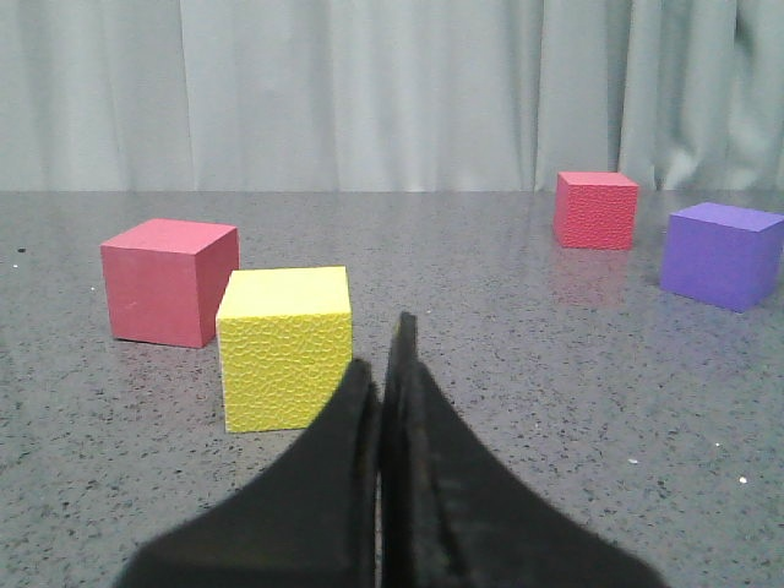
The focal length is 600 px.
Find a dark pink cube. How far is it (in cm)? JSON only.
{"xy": [167, 268], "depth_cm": 35.2}
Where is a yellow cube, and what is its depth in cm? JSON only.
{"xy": [284, 319], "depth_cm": 26.8}
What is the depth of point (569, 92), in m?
0.747
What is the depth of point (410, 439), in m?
0.083
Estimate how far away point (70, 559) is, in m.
0.214
